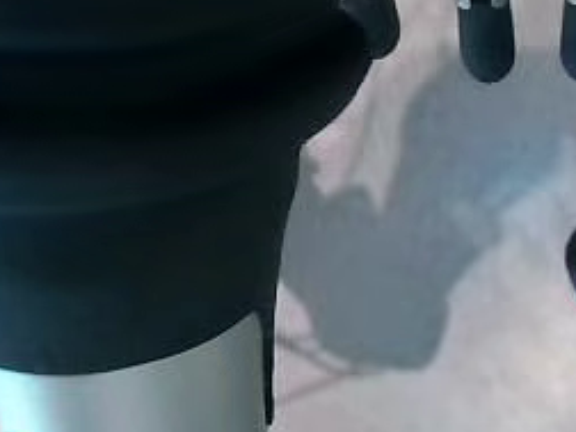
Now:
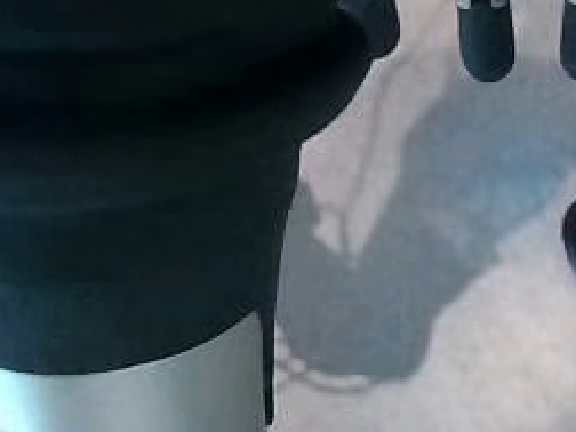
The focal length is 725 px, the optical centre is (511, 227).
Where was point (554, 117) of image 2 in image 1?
[551, 144]
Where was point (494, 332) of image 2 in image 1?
[504, 363]
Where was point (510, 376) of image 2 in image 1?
[523, 406]
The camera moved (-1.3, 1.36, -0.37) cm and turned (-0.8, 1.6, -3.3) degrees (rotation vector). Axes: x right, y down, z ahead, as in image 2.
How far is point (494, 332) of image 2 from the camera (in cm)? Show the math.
Match in image 1: (504, 363)
Lens distortion: small
Corrected for the turn = (504, 363) rotated by (0.8, -1.6, 3.3) degrees = (476, 351)
Shift in y = 351 - 332 = 19 px
Pixels from centre = 351 - 227 = 124 px
Depth = (focal length × move down - pixels from centre × move ahead) / shift = (725 × 1.36 - 124 × (-0.37)) / 19 = (986 - (-45.88)) / 19 = 1031.88 / 19 = 54.3 cm
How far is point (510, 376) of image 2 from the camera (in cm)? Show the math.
Match in image 1: (523, 406)
Lens distortion: small
Corrected for the turn = (523, 406) rotated by (0.8, -1.6, 3.3) degrees = (493, 395)
Shift in y = 395 - 376 = 19 px
Pixels from centre = 395 - 227 = 168 px
Depth = (focal length × move down - pixels from centre × move ahead) / shift = (725 × 1.36 - 168 × (-0.37)) / 19 = (986 - (-62.16)) / 19 = 1048.16 / 19 = 55.2 cm
